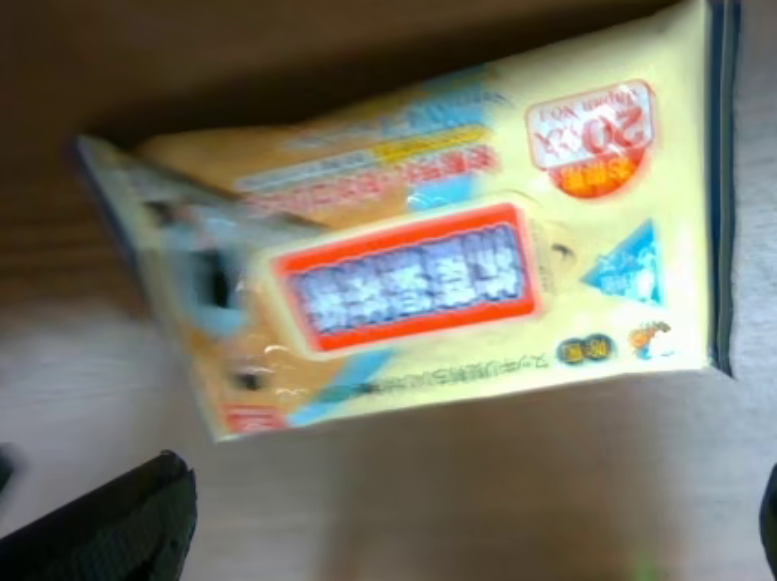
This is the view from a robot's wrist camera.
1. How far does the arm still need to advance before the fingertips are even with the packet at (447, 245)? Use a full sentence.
To be level with the packet at (447, 245), the gripper must still advance 0.110 m.
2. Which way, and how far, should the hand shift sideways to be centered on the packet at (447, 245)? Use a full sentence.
In the left-right direction, the packet at (447, 245) is displaced from the claw by 0.010 m left.
